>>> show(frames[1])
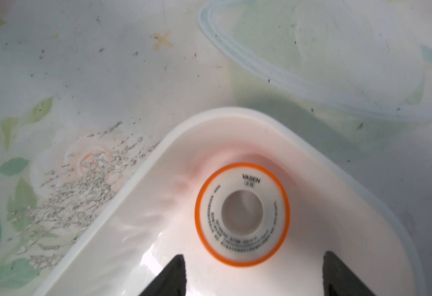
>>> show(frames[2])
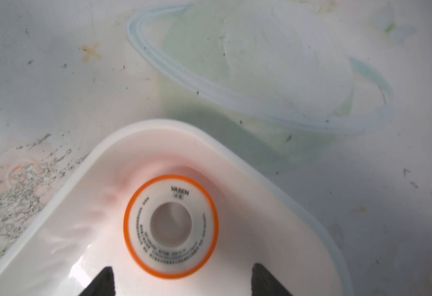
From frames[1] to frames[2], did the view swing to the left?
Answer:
no
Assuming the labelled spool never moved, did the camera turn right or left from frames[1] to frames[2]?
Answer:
right
